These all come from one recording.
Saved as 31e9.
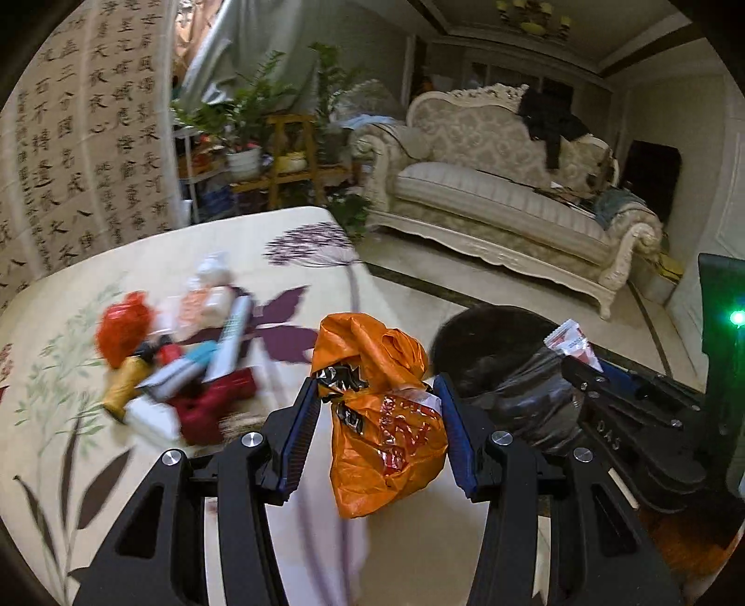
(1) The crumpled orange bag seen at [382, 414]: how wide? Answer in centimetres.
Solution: 4.1
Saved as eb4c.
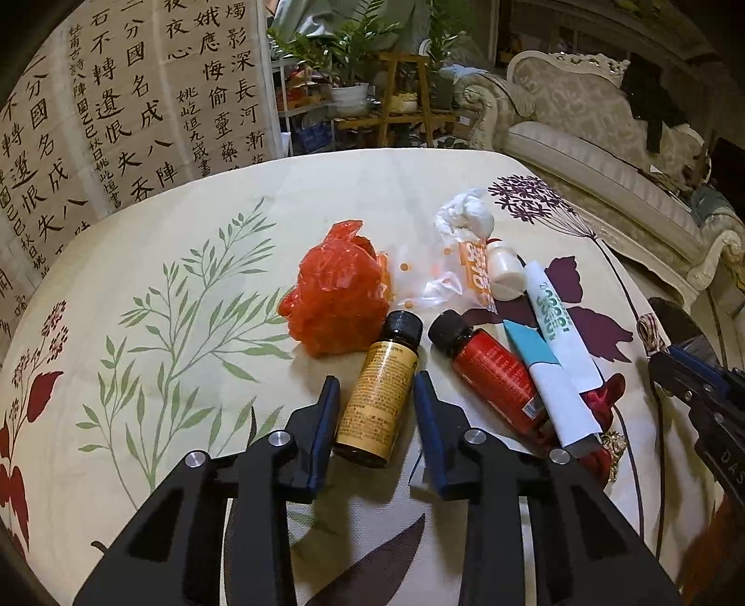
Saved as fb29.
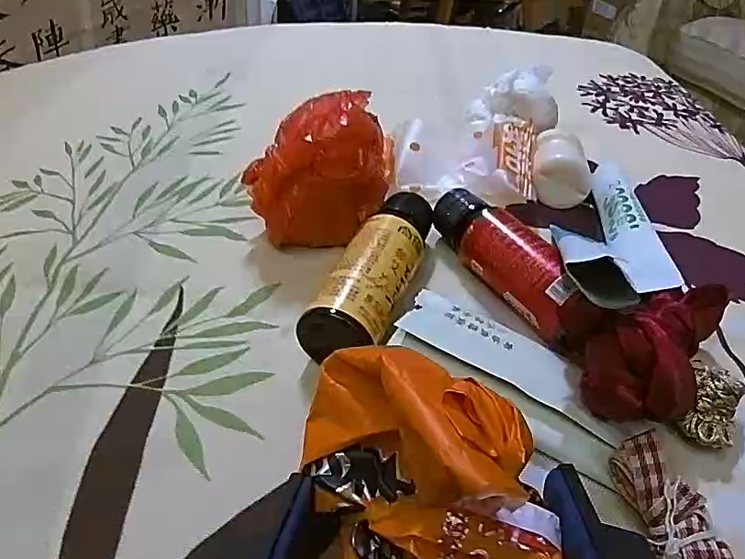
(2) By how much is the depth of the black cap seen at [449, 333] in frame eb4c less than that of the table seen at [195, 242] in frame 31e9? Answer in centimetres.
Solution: 21.3
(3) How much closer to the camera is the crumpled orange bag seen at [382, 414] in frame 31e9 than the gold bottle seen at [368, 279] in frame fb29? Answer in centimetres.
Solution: 6.1
